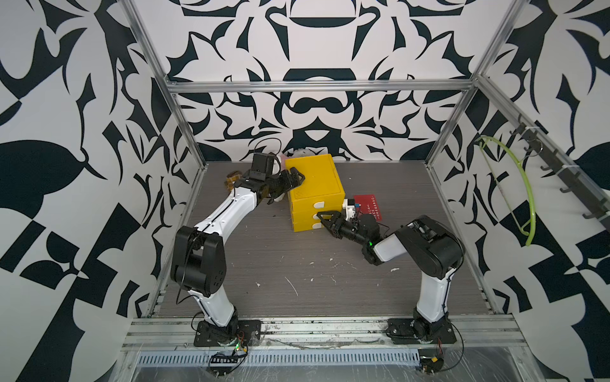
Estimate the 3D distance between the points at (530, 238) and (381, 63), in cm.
73.5
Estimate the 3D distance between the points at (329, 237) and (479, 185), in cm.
62.5
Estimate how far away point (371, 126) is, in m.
1.12
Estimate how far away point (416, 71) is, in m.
0.92
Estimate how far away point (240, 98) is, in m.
1.00
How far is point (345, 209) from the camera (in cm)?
88.3
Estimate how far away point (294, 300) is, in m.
0.82
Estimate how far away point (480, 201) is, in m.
0.93
